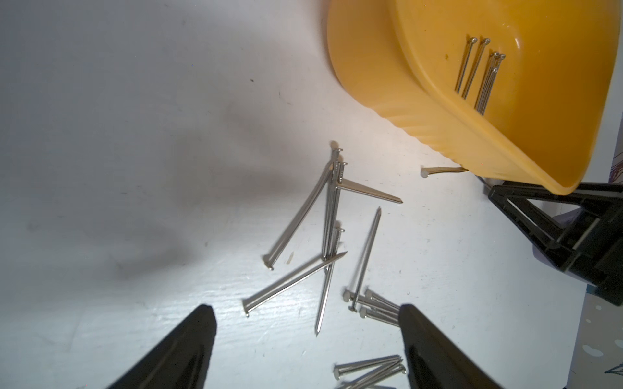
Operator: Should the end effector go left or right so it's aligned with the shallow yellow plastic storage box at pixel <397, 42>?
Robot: right
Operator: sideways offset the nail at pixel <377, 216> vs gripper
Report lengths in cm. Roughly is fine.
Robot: 5 right
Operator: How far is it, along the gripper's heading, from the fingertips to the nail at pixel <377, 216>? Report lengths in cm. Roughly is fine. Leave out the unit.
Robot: 8
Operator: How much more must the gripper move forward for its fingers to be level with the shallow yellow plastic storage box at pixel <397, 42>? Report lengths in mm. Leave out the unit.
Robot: 39
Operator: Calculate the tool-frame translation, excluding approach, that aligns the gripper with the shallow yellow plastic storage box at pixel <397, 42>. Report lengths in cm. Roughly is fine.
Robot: 3 right and 10 up
